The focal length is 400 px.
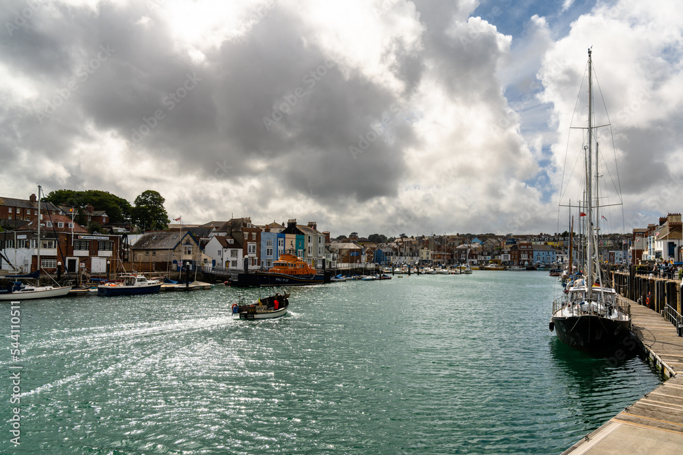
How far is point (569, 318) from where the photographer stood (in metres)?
23.6

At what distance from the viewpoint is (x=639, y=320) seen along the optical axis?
2956 cm

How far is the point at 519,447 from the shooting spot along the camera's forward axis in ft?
41.3

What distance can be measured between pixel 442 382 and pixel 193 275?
65011 millimetres

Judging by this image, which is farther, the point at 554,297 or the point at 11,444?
the point at 554,297

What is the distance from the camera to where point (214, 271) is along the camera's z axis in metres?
76.1

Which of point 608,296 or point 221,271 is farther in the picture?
point 221,271

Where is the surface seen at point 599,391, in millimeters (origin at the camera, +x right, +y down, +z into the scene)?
(11441, 7273, 17828)

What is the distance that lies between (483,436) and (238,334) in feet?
63.5

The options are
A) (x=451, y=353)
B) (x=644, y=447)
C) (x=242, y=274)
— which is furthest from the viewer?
(x=242, y=274)

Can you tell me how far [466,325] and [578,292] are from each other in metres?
10.6

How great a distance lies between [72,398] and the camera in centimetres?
1602

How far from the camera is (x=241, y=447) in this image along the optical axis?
12.4 metres

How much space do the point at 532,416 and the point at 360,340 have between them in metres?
13.8

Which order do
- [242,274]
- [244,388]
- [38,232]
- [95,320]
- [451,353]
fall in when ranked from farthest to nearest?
[242,274] > [38,232] > [95,320] > [451,353] > [244,388]

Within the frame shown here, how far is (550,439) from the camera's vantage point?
13117 millimetres

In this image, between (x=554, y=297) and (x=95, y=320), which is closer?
(x=95, y=320)

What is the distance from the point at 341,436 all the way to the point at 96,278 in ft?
202

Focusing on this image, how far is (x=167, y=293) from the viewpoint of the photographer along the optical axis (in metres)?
56.2

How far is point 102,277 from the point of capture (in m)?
63.2

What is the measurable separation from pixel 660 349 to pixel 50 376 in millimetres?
29920

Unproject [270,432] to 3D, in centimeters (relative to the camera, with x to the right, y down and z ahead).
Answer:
(-235, 682, 1338)

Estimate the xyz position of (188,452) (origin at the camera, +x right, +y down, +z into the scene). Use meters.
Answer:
(-4.58, 6.73, 11.99)
